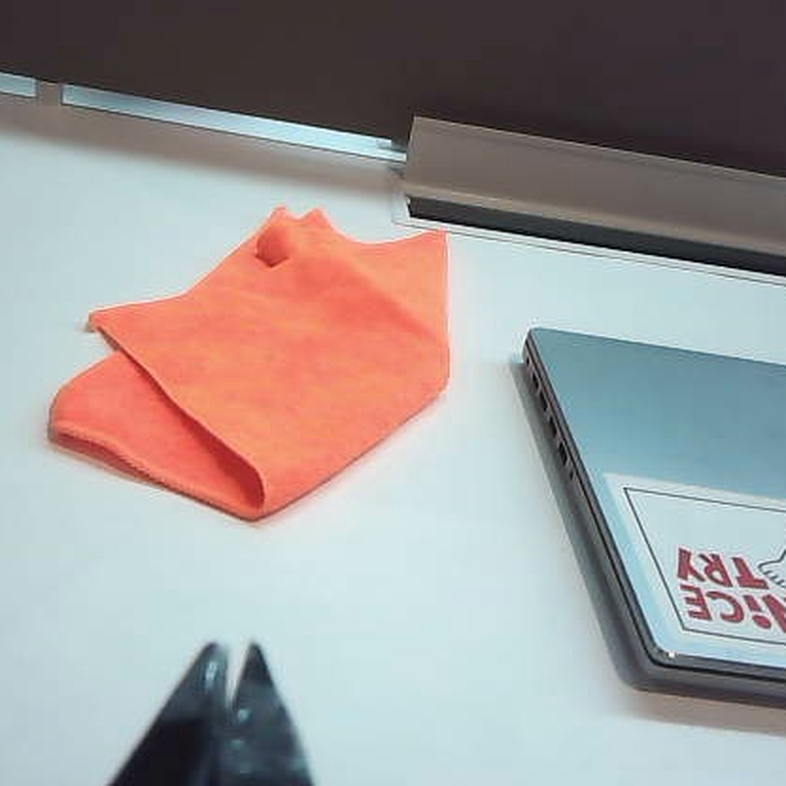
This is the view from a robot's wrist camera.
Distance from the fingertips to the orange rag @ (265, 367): 332 mm.
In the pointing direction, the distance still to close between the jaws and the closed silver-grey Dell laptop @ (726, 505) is 221 mm.
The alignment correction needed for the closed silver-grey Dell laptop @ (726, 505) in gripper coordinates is 180 mm right and 161 mm down.
